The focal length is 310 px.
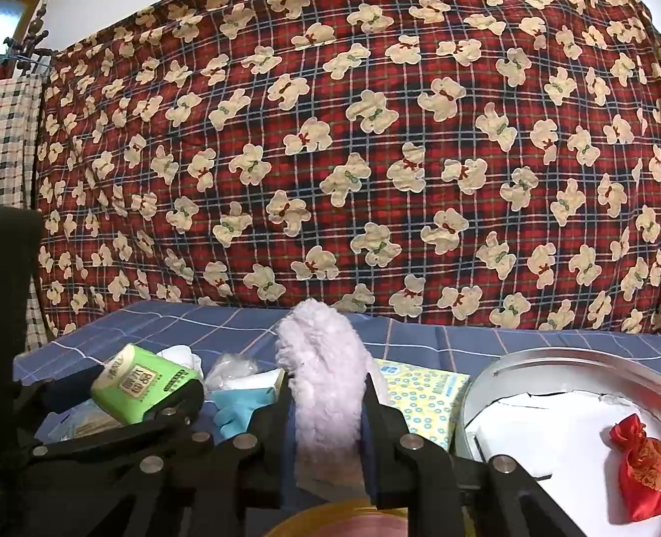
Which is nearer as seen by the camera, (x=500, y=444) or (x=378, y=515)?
(x=378, y=515)

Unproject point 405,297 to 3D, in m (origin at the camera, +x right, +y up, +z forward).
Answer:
(0.123, -0.047, 0.496)

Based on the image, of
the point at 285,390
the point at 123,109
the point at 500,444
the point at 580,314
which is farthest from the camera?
the point at 123,109

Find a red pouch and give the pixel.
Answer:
(647, 469)

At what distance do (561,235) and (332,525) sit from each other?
0.53m

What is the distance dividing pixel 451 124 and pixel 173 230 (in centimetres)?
51.7

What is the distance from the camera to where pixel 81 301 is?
66.6 centimetres

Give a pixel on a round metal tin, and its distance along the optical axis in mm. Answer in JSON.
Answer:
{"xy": [521, 368], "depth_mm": 242}

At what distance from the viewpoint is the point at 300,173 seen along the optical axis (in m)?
0.46

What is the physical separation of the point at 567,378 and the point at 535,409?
5.6 cm

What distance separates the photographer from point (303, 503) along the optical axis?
161mm

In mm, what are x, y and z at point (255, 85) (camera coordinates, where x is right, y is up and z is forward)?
(-126, 320, 456)

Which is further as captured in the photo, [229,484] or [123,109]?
[123,109]

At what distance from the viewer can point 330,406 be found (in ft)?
0.32

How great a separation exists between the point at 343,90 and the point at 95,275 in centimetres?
73.1

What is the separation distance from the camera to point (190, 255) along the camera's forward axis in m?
0.55

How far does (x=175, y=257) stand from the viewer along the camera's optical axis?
56.0cm

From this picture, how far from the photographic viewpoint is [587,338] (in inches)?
15.46

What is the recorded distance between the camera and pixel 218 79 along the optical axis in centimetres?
47.0
